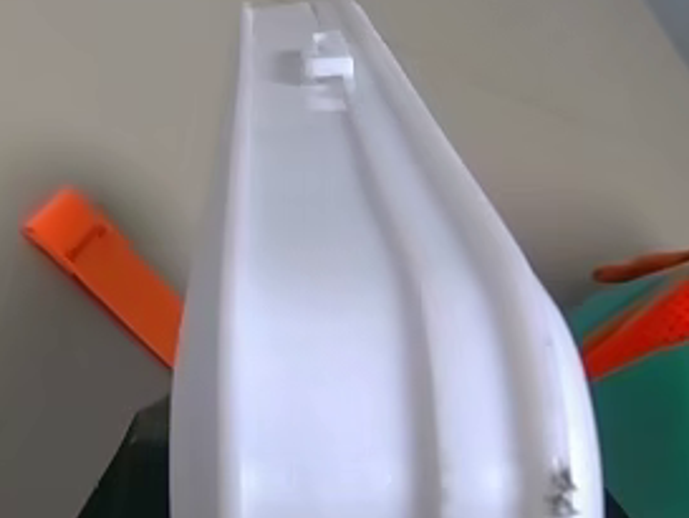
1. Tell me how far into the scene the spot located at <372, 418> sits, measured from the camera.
0.072 m.
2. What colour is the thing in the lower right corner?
It is teal green.
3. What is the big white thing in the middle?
A smooth, tapering plastic piece
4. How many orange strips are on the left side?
One
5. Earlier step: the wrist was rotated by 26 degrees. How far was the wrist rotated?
26 degrees
